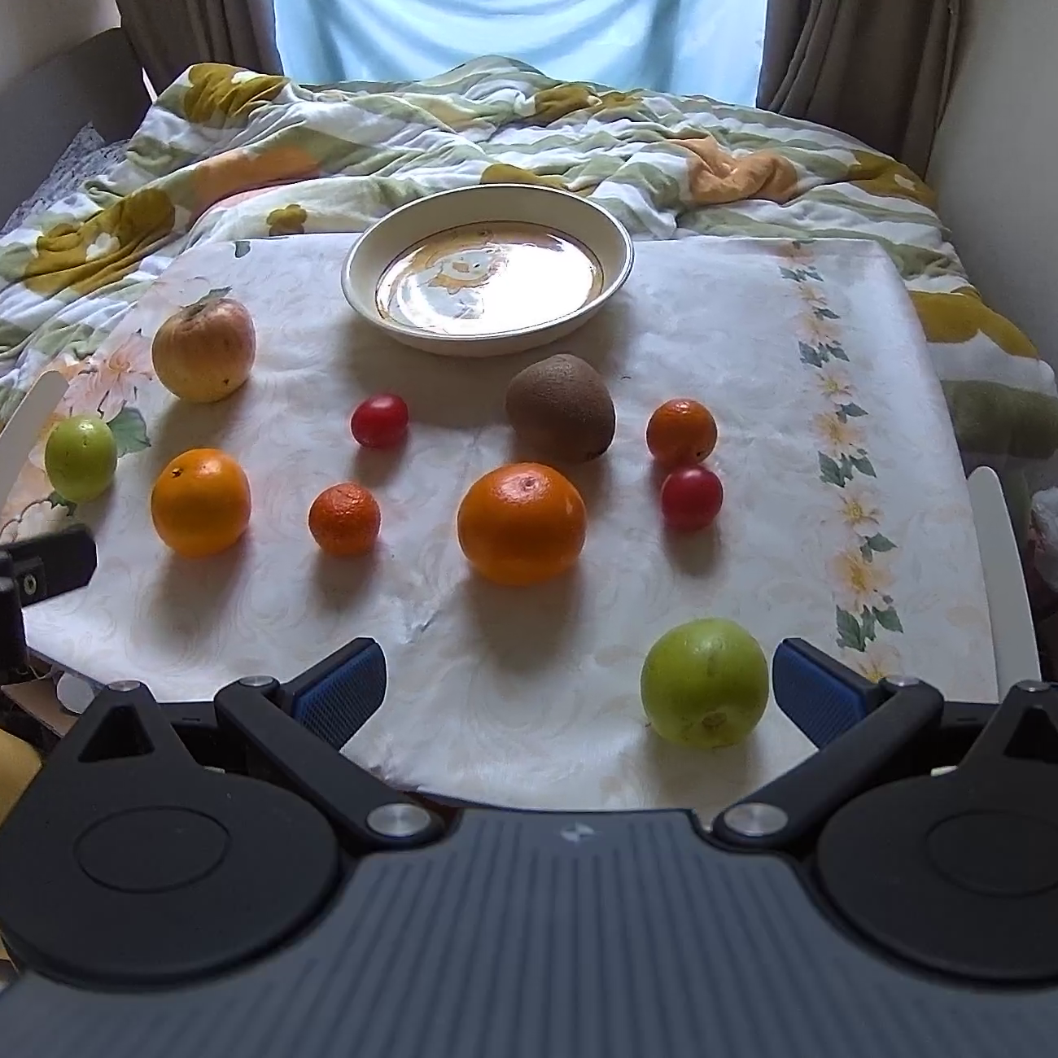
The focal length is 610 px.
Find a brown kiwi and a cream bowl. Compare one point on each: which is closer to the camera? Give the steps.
Brown kiwi: at (559, 405), depth ≈ 30.2 cm
Cream bowl: at (487, 269), depth ≈ 41.6 cm
Compare the depths: 30.2 < 41.6
Answer: brown kiwi
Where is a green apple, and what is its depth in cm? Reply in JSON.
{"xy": [704, 684], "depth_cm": 21.4}
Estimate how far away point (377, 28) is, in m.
1.201
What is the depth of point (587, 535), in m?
0.300
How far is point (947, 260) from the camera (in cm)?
76.6
